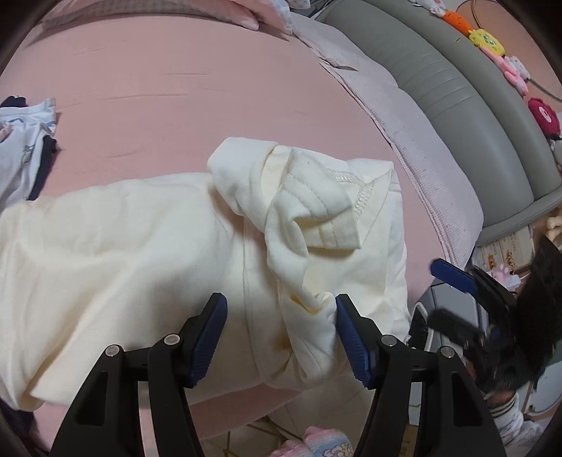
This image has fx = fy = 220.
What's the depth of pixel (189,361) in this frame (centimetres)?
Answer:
6.5 cm.
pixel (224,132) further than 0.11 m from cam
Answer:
Yes.
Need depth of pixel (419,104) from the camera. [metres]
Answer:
0.634 m.
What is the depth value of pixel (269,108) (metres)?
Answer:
0.289 m.
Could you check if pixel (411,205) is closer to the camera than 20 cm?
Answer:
No.
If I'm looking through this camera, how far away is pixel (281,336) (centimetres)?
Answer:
12.1 cm.
